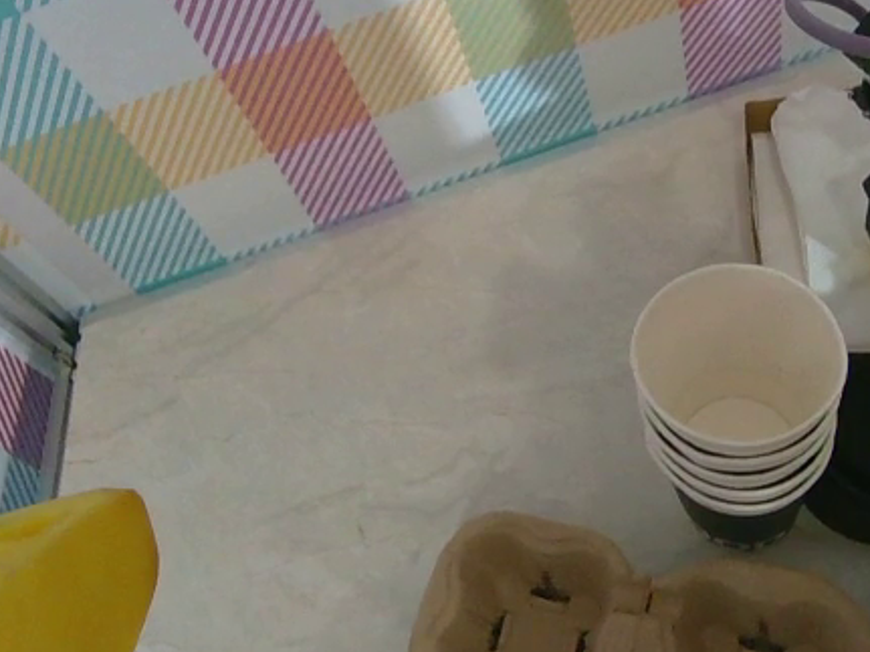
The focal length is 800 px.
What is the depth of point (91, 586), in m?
0.08
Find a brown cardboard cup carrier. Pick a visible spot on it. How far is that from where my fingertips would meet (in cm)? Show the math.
Where the fingertips would meet: pixel (528, 532), depth: about 9.3 cm
Brown cardboard cup carrier: pixel (539, 618), depth: about 42.3 cm
Forward = object depth - fingertip depth = 42.3 - 9.3 = 33.0 cm
Right of the fingertips: about 0.9 cm
Down from the fingertips: about 17.1 cm
Total distance = sqrt(forward^2 + right^2 + down^2) = sqrt(33.0^2 + 0.9^2 + 17.1^2) = 37.2 cm
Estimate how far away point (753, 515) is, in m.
0.37
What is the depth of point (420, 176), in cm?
69.7
